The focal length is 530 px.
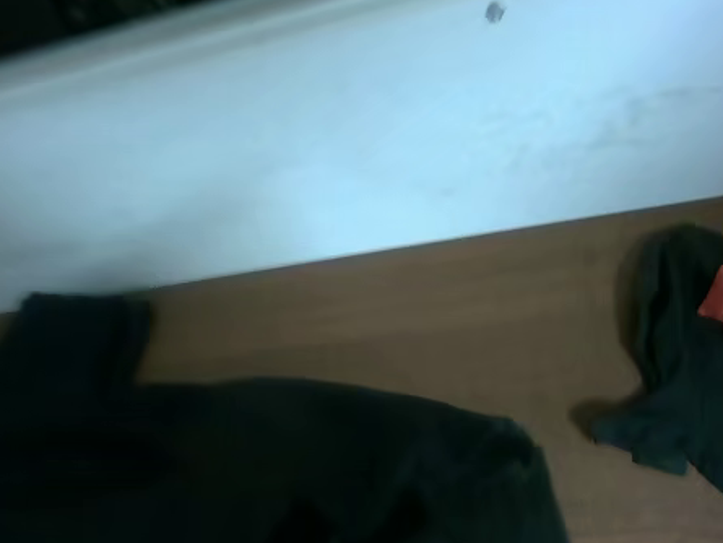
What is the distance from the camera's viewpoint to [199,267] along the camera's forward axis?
2.796ft

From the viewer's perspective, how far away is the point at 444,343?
69.3 cm

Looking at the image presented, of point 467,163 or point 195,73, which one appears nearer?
point 195,73

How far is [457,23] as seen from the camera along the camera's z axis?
53.9 cm

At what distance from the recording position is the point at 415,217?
762mm

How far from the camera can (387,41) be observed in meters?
0.553

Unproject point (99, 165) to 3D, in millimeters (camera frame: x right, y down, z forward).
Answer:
(-344, -140, 684)

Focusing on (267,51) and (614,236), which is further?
(614,236)

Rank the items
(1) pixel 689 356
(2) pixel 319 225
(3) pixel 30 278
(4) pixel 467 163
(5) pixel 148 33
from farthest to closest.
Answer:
(3) pixel 30 278 → (2) pixel 319 225 → (4) pixel 467 163 → (1) pixel 689 356 → (5) pixel 148 33

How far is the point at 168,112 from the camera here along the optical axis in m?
0.620

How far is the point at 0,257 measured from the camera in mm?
838

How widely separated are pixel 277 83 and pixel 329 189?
169 millimetres

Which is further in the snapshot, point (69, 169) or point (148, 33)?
point (69, 169)

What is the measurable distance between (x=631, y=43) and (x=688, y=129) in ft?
0.512

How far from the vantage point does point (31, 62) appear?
58.0 cm

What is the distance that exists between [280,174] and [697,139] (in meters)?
0.526

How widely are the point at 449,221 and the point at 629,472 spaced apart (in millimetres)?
386

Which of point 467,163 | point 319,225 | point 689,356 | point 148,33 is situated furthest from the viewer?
point 319,225

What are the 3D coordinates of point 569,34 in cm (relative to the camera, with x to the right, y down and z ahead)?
(21.6, -24.6, 54.8)

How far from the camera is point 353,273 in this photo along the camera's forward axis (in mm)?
799

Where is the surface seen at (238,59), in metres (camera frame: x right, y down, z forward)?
(-0.134, -0.230, 0.568)

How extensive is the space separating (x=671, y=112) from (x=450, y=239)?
32.0 cm

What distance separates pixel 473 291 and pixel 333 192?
235 mm
